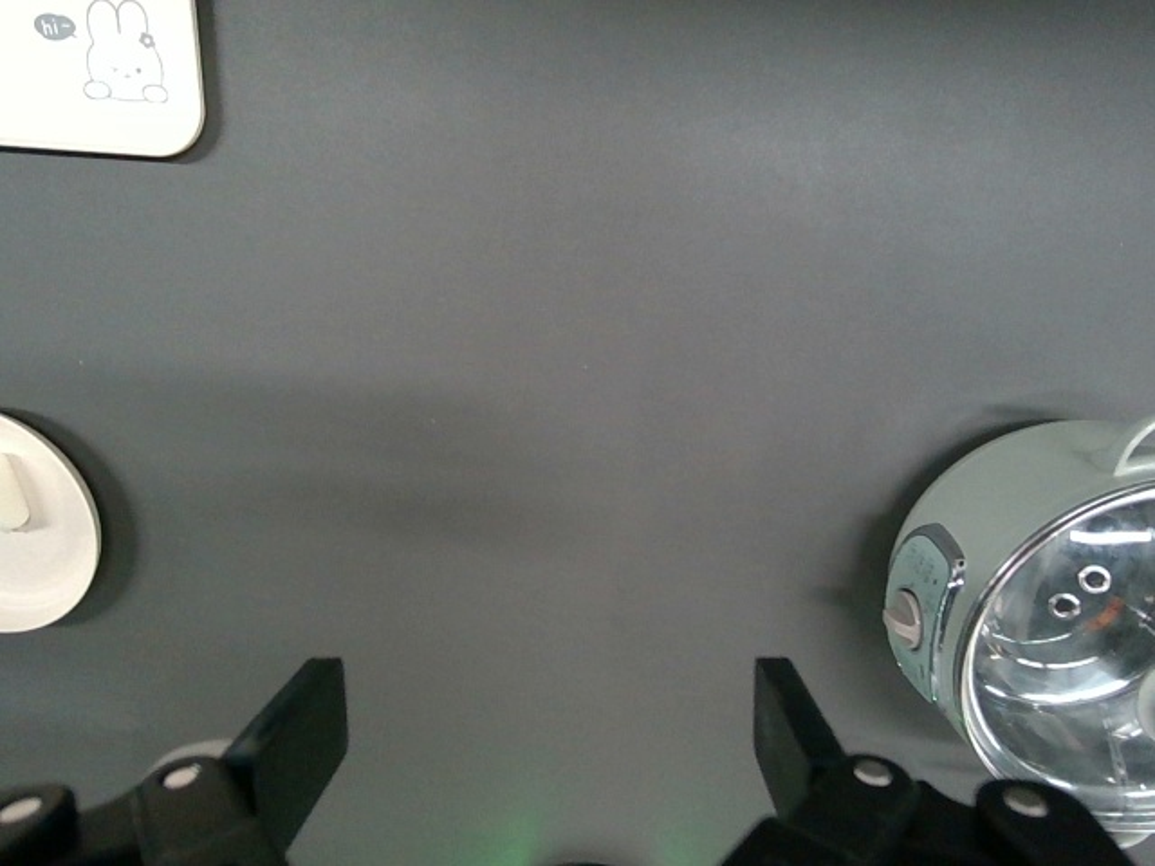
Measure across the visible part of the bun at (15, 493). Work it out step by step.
Real size ≈ 5.1 cm
Opposite edges: (15, 469), (15, 529)
Size in the image = 529 - 469 = 60 px
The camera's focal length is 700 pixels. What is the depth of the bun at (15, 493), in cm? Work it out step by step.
Distance = focal length * real size / size in the image = 700 * 5.1 / 60 = 59.5 cm
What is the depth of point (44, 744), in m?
0.650
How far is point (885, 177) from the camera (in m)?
0.475
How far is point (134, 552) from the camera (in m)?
0.589
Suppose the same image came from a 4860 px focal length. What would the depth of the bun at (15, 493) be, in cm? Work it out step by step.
Distance = focal length * real size / size in the image = 4860 * 5.1 / 60 = 413.1 cm
